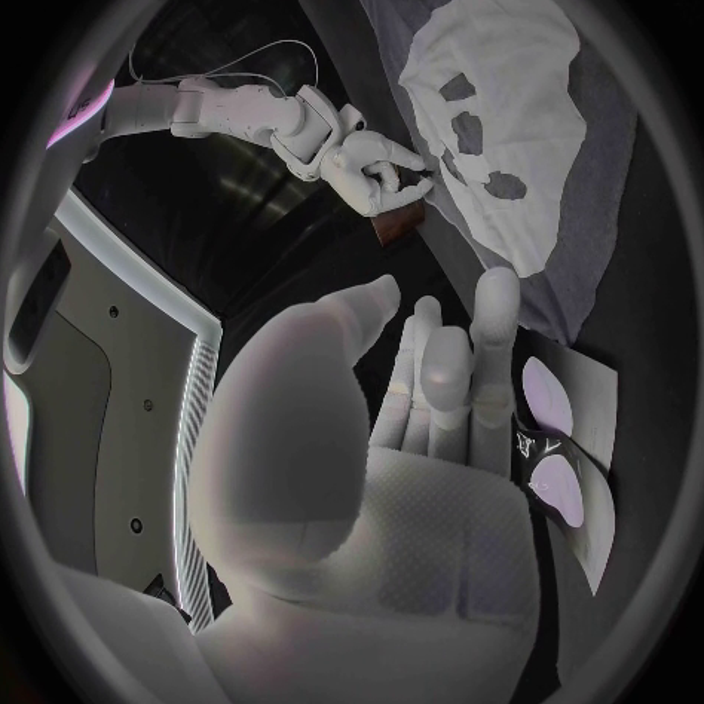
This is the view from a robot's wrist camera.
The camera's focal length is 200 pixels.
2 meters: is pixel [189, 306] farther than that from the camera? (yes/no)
No.
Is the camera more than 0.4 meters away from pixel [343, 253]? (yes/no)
Yes.
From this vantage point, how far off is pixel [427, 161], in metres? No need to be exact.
0.2 meters.
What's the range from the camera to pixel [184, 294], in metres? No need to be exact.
1.3 meters.
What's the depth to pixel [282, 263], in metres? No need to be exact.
1.3 meters.
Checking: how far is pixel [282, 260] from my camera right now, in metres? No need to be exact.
1.3 meters.
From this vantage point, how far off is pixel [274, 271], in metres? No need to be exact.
1.3 meters.
